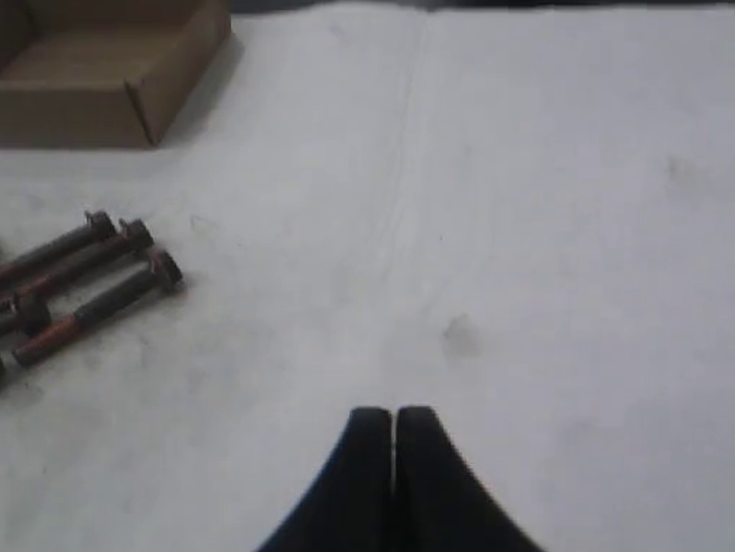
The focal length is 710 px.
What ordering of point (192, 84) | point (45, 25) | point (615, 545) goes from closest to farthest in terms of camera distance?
point (615, 545) → point (192, 84) → point (45, 25)

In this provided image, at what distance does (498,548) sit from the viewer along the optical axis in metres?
0.076

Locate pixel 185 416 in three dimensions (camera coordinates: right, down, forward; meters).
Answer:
(-0.069, 0.053, 0.273)

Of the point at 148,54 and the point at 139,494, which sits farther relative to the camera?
the point at 148,54

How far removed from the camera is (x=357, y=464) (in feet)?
0.311

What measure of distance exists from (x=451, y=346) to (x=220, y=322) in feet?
0.325

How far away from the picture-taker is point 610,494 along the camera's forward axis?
0.234 m

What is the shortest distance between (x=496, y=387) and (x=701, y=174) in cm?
16.6

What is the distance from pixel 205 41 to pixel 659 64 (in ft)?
0.929

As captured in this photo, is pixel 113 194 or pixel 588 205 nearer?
pixel 588 205

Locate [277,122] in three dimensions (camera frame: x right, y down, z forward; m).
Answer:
(-0.052, -0.089, 0.411)

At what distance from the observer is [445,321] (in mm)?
294

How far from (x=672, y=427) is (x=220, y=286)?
0.194 metres

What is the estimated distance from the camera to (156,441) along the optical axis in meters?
0.267

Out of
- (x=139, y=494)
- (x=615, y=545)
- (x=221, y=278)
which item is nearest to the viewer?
(x=615, y=545)

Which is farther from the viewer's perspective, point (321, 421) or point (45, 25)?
point (45, 25)

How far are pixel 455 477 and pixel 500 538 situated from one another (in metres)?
0.014

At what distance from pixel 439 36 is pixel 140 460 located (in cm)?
32.7

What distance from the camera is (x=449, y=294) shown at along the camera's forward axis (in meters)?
0.304

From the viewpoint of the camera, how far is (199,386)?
0.283 m

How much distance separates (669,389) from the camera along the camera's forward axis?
0.260 meters

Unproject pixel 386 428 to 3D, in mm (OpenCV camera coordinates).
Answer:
(3, 23, 106)

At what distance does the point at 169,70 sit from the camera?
0.416 m
